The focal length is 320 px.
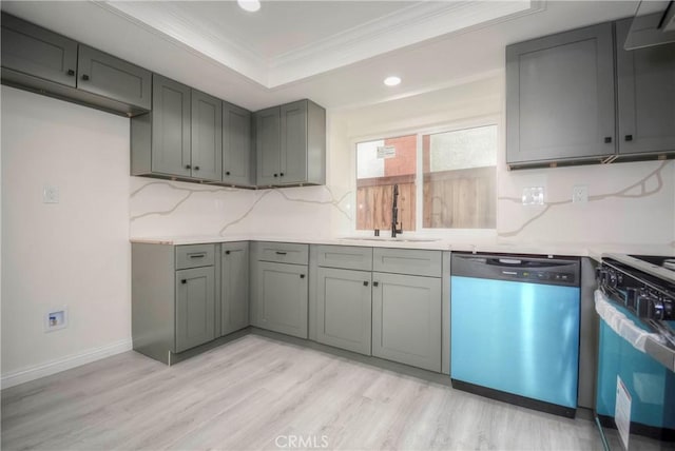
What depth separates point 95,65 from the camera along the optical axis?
205 centimetres

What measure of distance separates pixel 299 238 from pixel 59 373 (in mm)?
1917

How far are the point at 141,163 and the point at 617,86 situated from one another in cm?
316

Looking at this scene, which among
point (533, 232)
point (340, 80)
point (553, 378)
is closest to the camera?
point (553, 378)

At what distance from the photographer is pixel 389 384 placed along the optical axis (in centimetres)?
205

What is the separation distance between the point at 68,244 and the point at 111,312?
60 cm

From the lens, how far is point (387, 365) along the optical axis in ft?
7.30

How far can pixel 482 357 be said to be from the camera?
187cm

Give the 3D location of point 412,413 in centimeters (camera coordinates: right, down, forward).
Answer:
(41, 104, 173)

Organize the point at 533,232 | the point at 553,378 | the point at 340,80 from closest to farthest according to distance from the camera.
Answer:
the point at 553,378 → the point at 533,232 → the point at 340,80

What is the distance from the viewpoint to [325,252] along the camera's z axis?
8.17 ft

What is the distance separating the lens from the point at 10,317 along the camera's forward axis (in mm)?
1950

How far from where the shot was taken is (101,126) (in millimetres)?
2359

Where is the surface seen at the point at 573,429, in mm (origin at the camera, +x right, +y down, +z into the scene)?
(1188, 1028, 1588)

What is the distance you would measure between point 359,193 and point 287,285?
50.1 inches

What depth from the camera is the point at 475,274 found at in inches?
74.4

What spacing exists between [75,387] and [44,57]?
1.99 meters

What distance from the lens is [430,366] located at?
2.03m

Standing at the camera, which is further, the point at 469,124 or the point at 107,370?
the point at 469,124

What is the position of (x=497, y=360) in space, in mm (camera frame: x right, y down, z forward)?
(925, 785, 1825)

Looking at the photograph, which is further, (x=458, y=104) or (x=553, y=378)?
(x=458, y=104)

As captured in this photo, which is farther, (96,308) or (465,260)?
(96,308)

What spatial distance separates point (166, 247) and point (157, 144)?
81cm
